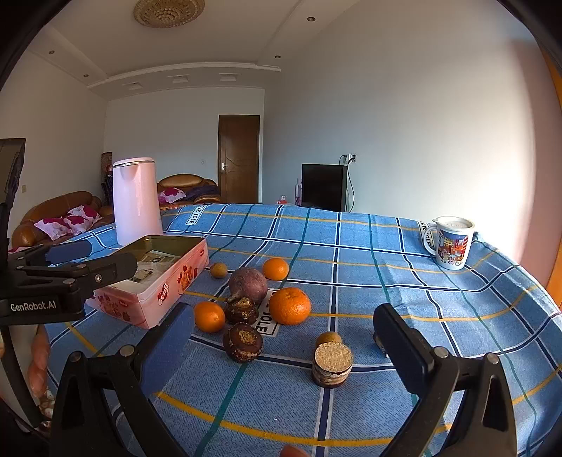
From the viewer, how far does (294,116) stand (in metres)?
2.722

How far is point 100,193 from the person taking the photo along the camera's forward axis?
295.5 centimetres

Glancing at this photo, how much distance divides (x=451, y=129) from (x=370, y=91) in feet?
2.693

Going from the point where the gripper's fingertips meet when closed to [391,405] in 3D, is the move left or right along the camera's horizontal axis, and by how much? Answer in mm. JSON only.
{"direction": "right", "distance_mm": 88}

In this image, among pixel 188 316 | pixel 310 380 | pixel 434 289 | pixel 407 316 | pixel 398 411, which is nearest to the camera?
pixel 188 316

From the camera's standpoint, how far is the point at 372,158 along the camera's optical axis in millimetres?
1511

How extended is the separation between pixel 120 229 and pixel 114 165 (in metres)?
0.165

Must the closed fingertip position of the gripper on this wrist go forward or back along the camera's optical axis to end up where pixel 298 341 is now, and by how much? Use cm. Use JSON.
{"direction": "forward", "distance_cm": 8.0}

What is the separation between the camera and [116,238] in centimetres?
47.4

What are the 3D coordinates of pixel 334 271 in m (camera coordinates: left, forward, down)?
(-0.087, 0.359, 0.050)

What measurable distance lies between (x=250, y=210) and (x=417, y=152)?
3.905ft

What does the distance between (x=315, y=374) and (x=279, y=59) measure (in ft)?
12.932

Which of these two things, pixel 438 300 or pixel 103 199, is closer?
pixel 438 300

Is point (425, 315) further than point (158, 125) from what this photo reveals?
No

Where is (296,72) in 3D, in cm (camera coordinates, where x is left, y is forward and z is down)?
(-19.1, 243.9, -247.1)

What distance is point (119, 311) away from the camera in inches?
7.84

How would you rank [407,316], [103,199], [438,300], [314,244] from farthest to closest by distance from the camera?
[103,199]
[314,244]
[438,300]
[407,316]

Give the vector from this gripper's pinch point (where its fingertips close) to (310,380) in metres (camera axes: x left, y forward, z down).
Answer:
(-0.023, 0.032, 0.086)

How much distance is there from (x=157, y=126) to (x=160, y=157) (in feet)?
2.272

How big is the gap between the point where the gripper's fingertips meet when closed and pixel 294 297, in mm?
104

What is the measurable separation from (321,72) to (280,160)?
5.586 feet

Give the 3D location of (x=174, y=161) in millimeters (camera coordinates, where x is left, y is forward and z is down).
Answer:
(2191, 3723, -1626)

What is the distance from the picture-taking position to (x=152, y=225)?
481 mm

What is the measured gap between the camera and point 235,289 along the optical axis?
25.3 cm

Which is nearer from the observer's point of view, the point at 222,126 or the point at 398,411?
the point at 398,411

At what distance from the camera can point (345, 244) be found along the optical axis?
0.466 m

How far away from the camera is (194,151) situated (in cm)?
383.9
